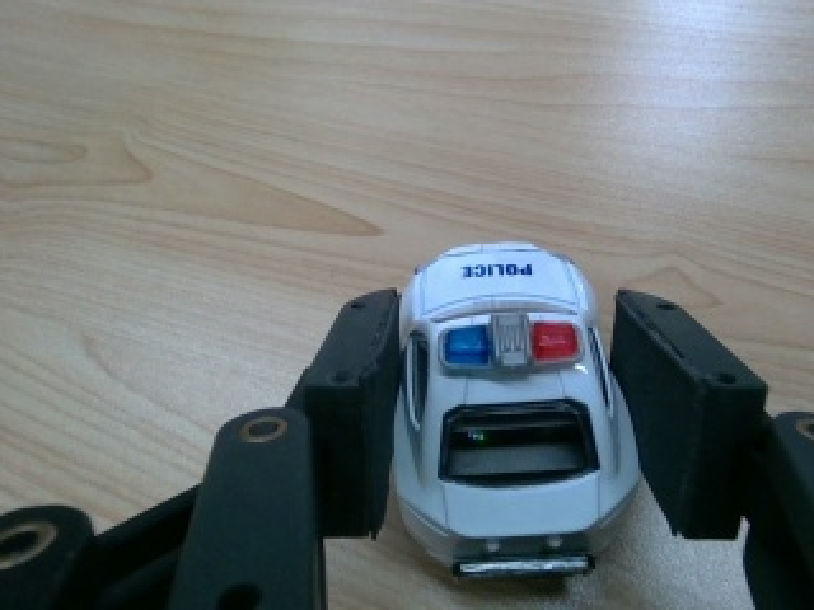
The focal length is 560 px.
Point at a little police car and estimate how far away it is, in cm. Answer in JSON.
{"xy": [499, 382], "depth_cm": 8.5}
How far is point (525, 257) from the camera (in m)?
0.098
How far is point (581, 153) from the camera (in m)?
0.153
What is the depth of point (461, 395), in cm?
8.4
